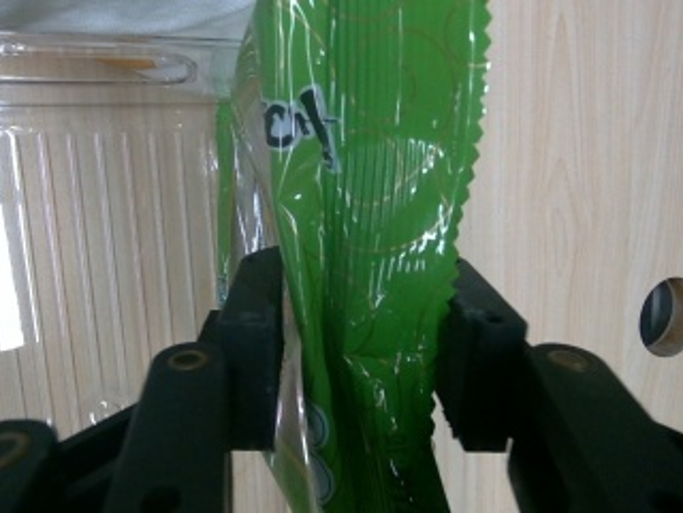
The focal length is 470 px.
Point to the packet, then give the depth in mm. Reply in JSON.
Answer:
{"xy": [370, 193], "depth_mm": 70}

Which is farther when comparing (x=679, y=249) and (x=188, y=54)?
(x=679, y=249)

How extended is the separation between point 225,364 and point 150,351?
144mm

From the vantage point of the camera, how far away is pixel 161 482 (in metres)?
0.047

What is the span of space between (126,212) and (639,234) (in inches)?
10.80

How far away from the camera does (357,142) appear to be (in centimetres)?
6.9

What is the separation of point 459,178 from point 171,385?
2.02 inches

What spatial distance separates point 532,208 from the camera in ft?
0.823

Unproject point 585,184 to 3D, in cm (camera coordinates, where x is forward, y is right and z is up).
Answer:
(26.0, 13.2, 3.9)

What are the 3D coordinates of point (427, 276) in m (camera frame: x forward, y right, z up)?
(0.074, 0.013, -0.003)

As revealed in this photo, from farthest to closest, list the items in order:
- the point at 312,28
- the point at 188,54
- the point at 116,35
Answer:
the point at 188,54
the point at 116,35
the point at 312,28

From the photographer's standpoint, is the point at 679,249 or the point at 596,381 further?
the point at 679,249

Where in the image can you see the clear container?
(39,214)

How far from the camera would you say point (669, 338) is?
29.8 cm

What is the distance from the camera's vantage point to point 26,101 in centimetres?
17.0

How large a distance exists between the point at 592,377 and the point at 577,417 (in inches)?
0.45

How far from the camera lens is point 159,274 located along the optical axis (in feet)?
0.633

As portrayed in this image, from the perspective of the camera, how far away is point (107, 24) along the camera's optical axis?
11.0 centimetres

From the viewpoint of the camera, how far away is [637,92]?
0.866 ft
